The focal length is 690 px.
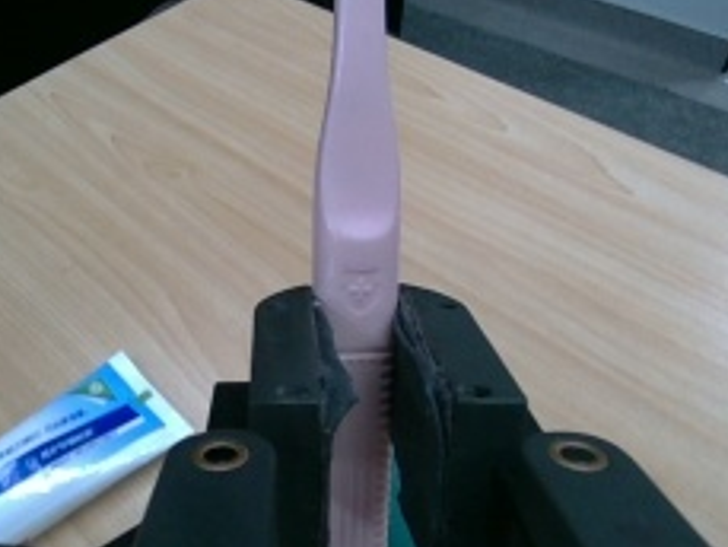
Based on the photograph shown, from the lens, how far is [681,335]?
336mm

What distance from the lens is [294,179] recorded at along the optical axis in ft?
1.339

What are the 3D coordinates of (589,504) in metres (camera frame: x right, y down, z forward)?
(0.020, 0.021, 0.064)

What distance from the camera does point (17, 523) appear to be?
25.1cm

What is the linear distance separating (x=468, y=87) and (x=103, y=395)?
306 millimetres

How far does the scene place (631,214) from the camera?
38.9 cm

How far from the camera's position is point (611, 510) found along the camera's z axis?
2.50 inches

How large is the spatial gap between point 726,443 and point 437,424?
10.53 inches

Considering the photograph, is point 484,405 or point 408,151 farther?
point 408,151

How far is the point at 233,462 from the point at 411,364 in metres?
0.029

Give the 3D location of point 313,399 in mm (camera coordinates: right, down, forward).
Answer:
(-6, 13, 73)

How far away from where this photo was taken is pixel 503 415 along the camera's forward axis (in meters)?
0.076

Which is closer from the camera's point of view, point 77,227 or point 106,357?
point 106,357

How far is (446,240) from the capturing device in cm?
37.6

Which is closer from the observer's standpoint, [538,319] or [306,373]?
[306,373]

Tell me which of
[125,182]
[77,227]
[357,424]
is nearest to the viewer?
[357,424]

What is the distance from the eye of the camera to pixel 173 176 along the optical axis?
410 millimetres

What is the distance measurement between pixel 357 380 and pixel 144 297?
0.277 m

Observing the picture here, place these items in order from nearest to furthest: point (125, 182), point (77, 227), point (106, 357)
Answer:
point (106, 357), point (77, 227), point (125, 182)

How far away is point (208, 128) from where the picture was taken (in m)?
0.441

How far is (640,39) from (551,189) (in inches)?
51.64

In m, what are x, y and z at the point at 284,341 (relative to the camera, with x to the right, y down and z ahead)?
(-0.010, 0.008, 0.084)

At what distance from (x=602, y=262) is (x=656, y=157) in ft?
0.314
